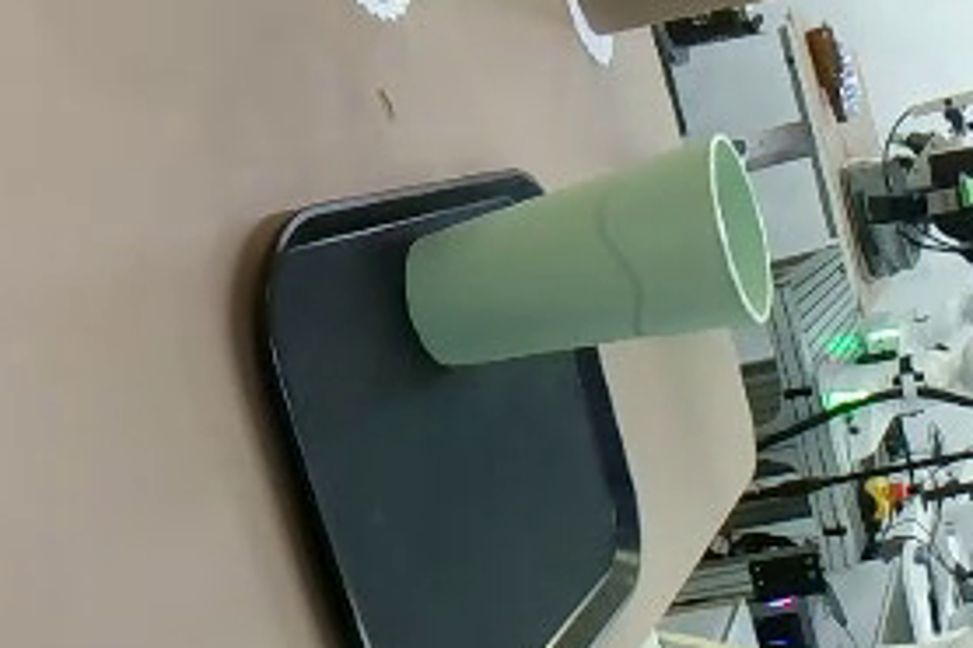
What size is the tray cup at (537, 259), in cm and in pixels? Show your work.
True span ≈ 17.0 cm
Edges: (406, 278), (763, 227)
Apparent span = √((763 − 406)² + (278 − 227)²) = 361 px
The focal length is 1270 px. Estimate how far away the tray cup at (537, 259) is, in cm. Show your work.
Depth = focal length × true span / apparent span = 1270 × 17.0 / 361 = 59.8 cm
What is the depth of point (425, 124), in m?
0.654
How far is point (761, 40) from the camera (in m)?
3.271
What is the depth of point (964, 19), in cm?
325.8
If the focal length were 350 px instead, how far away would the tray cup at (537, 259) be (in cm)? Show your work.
Depth = focal length × true span / apparent span = 350 × 17.0 / 361 = 16.5 cm
